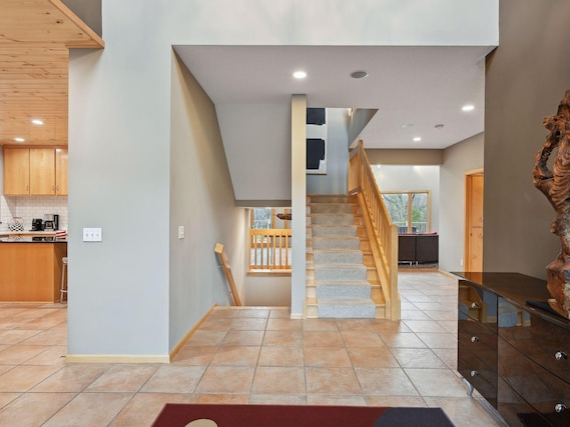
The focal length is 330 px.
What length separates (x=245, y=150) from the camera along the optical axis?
5.20 metres

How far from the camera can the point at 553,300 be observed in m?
1.74

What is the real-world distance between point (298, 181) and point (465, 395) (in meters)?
2.67

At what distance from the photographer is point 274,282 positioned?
24.7ft

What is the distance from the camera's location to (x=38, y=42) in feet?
8.70

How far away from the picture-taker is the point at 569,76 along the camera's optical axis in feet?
7.37

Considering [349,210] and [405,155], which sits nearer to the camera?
[349,210]

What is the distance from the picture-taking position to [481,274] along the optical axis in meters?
2.52

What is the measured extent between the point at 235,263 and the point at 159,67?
13.5 feet

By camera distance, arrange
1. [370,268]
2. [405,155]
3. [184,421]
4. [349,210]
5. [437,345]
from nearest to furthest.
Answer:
[184,421] < [437,345] < [370,268] < [349,210] < [405,155]

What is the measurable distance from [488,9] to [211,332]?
406 centimetres

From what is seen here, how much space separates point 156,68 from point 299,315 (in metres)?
3.08

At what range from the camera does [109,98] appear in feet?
9.39

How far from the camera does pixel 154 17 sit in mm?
2886

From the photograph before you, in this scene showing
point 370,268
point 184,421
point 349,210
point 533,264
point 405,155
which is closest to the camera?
point 184,421

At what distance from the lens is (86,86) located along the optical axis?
285 centimetres

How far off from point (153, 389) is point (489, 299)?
2395 millimetres

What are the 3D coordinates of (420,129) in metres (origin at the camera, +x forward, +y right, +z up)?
(5.73, 2.34, 1.45)

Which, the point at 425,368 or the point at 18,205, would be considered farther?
the point at 18,205

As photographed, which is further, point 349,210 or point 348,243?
point 349,210

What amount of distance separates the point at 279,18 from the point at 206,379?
3.08 m

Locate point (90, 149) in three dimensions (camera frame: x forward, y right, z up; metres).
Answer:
(2.86, -1.69, 0.56)

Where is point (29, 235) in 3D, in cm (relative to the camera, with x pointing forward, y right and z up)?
(628, -490, -42)
